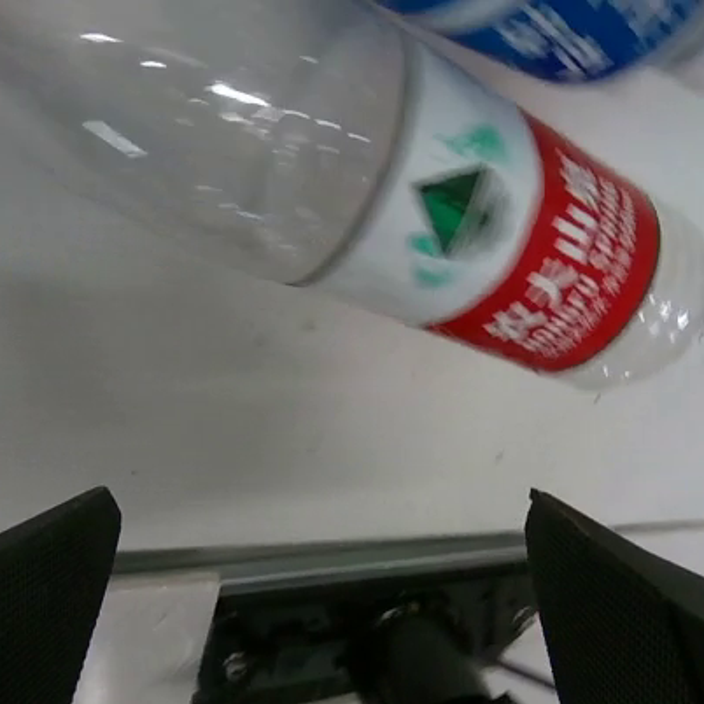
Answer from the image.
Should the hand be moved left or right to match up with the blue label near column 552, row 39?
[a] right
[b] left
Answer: a
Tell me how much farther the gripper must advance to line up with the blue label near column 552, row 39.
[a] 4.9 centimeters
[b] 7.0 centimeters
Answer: b
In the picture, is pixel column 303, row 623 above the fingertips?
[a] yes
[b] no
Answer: b
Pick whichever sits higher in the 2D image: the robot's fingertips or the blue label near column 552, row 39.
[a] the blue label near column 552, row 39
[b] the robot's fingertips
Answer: a
